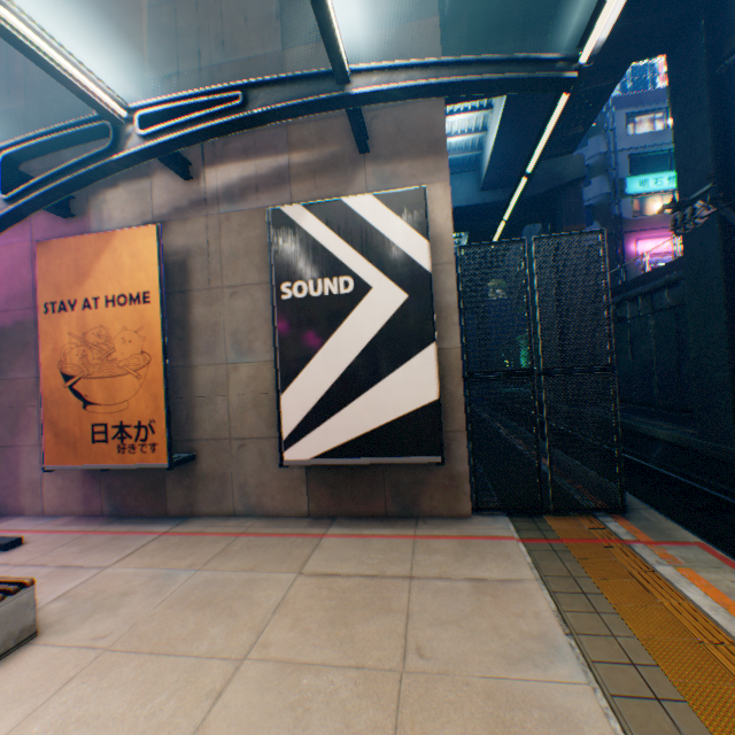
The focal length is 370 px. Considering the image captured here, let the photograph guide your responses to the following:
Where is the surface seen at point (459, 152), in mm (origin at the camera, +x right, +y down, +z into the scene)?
(5432, -12653, 21594)

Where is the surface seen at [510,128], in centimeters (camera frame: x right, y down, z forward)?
(675, -1131, 1736)

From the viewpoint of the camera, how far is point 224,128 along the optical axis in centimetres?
573

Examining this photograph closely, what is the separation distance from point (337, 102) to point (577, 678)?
7.24 m

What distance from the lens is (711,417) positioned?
11.0 m

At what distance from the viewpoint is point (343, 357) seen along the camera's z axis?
6.02 metres

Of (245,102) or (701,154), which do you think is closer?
(245,102)

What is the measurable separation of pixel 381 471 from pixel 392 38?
26.3 feet

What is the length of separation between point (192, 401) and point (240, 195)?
4220mm

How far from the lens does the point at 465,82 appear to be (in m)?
5.04

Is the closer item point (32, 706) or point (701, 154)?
point (32, 706)

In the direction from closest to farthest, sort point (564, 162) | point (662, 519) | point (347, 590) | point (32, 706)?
point (32, 706), point (347, 590), point (662, 519), point (564, 162)

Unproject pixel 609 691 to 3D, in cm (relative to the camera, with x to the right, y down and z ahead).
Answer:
(192, 258, 292)

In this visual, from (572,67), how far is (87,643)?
29.2 feet

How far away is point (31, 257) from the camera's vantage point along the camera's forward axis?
8117 millimetres

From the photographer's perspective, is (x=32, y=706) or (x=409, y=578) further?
(x=409, y=578)

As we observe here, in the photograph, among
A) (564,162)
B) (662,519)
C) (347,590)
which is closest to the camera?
(347,590)

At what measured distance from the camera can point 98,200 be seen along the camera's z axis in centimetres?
785

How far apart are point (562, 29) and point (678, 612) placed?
589 inches

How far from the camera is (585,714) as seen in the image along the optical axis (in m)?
2.71

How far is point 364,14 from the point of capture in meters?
6.91

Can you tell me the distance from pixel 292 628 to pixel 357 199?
5931 millimetres

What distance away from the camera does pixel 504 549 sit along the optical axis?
207 inches
